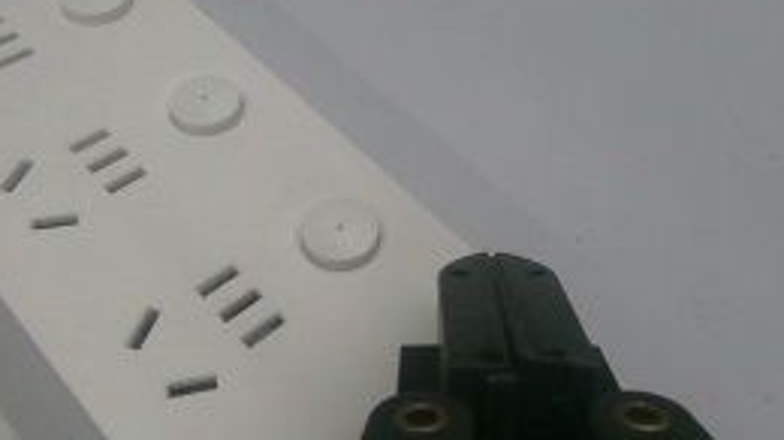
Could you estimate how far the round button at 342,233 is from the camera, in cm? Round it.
12 centimeters
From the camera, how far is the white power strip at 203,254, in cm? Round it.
11 centimeters
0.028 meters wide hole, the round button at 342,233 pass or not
yes
